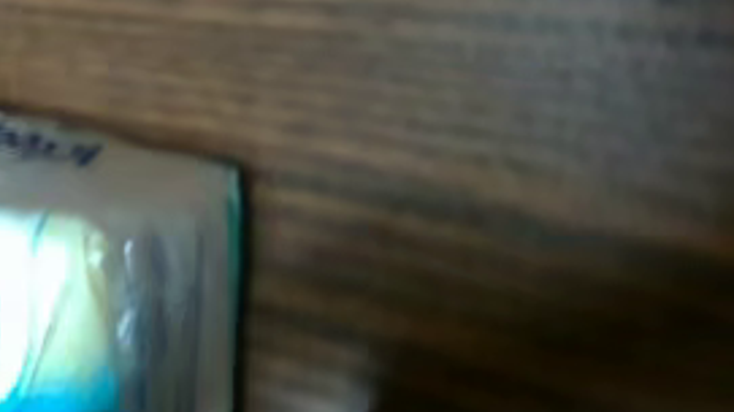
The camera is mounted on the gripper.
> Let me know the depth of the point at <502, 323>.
The depth is 0.089 meters.
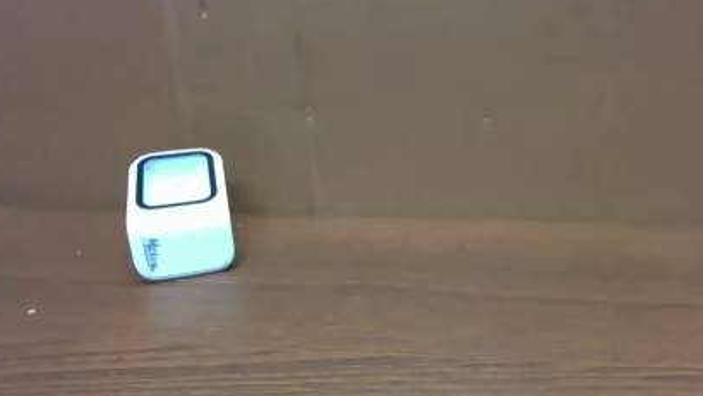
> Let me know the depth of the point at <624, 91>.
The depth is 0.545 meters.
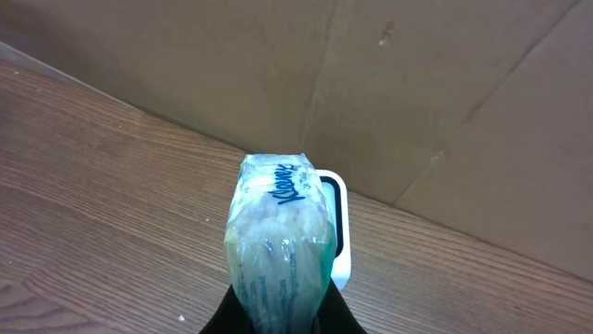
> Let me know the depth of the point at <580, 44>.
The depth is 0.198 meters.
